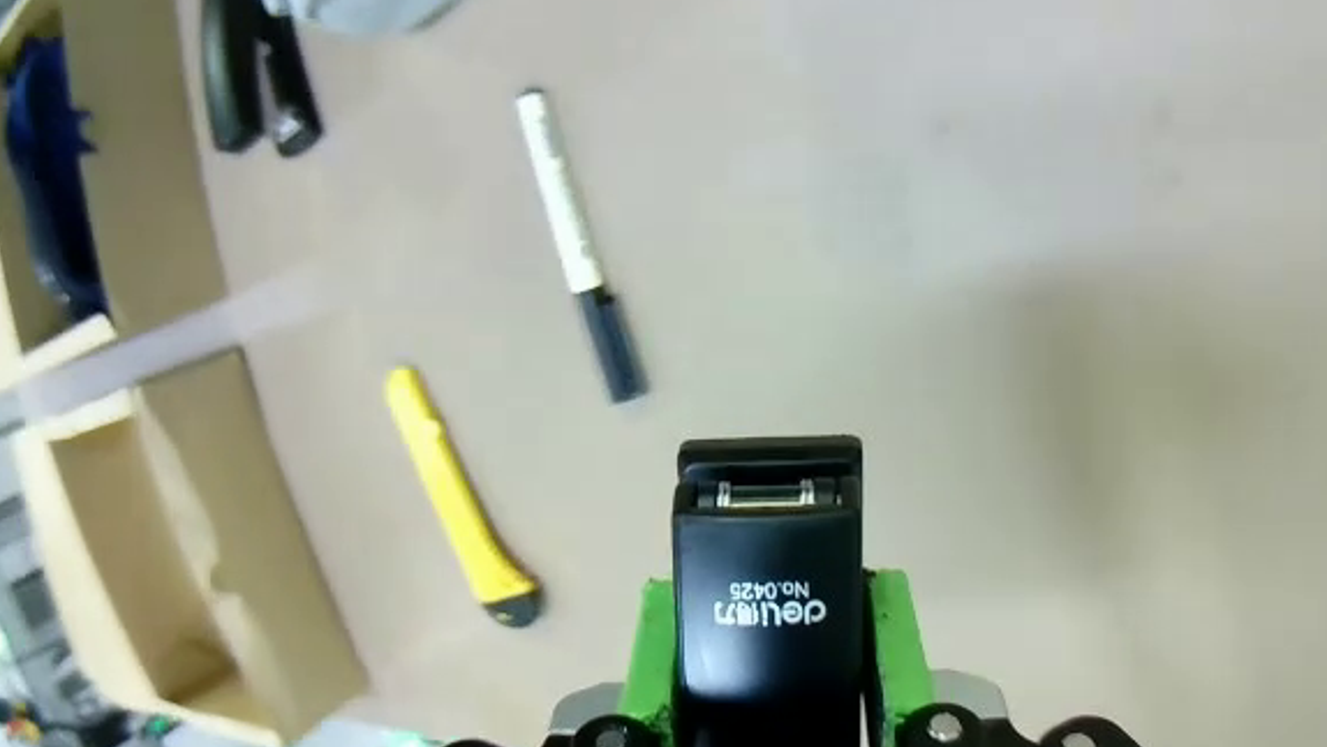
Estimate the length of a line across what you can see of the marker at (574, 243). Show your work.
True size ≈ 13.7 cm
Edges: (522, 94), (629, 398)
Size in the image = sqrt((629 - 522)^2 + (398 - 94)^2) = 322 px
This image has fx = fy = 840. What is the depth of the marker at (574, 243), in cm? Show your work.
Distance = focal length * true size / size in the image = 840 * 13.7 / 322 = 35.7 cm
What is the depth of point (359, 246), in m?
0.395
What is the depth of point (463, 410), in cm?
40.2
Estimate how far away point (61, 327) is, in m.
0.485
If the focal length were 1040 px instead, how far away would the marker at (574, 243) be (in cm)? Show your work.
Distance = focal length * true size / size in the image = 1040 * 13.7 / 322 = 44.2 cm
